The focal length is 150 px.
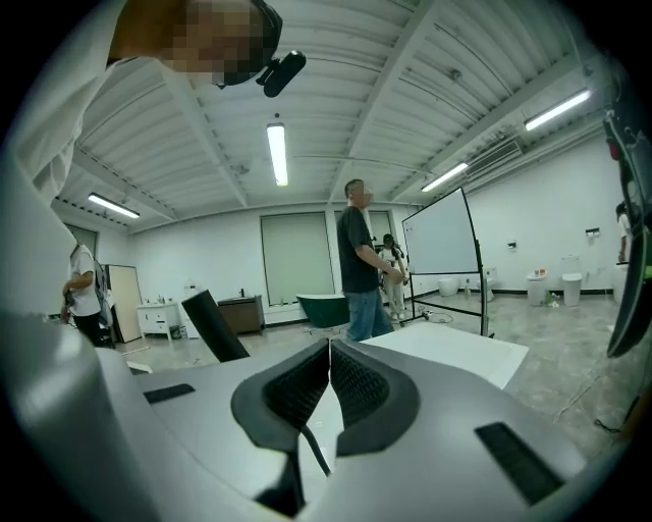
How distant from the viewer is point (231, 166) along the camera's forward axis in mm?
2576

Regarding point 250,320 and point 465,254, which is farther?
point 250,320

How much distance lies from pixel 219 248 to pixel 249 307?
1906 mm

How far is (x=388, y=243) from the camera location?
114.54 inches

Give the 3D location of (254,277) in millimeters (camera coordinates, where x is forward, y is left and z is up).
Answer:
(3847, 1933, -469)

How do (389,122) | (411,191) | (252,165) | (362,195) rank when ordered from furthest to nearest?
(411,191) → (252,165) → (389,122) → (362,195)

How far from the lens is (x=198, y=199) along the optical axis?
3.301m

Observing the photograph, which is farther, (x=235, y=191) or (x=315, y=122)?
(x=235, y=191)

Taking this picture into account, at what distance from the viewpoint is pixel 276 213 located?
13.481ft

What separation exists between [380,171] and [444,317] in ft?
11.246

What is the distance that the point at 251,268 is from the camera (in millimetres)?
3859

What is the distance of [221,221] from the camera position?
384.9 cm

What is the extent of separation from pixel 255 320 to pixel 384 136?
4695mm

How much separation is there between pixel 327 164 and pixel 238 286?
3715 millimetres

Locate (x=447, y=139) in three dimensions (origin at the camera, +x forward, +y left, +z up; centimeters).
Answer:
(210.3, -239.8, 240.6)

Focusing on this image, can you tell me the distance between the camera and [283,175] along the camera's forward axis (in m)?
2.796

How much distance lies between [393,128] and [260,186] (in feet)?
10.297

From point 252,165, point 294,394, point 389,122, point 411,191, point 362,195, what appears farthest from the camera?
point 411,191

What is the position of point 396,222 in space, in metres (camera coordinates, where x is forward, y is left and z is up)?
(4.418, -2.141, 1.148)

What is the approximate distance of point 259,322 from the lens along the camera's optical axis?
3312 mm

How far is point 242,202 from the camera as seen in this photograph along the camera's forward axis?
3.605 metres

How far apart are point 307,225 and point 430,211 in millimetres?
3068
